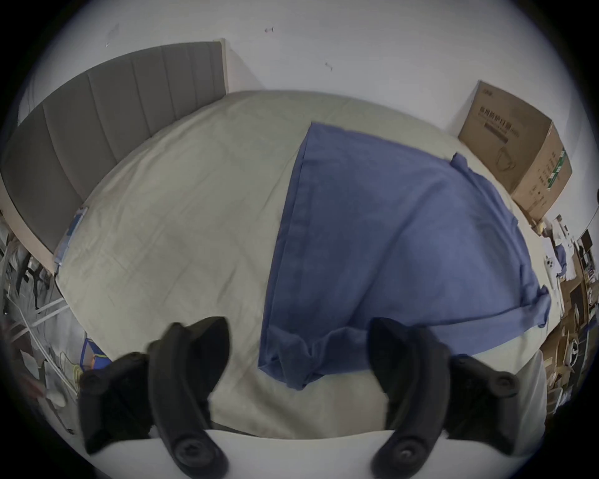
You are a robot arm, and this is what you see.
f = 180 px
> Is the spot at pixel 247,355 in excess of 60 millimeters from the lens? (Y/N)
Y
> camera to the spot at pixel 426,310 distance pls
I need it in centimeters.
14.2 centimeters
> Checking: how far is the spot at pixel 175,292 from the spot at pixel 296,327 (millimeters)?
119 millimeters
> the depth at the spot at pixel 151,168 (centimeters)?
26.3 centimeters
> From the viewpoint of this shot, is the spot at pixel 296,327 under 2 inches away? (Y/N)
N
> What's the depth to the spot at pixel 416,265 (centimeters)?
17.3 centimeters
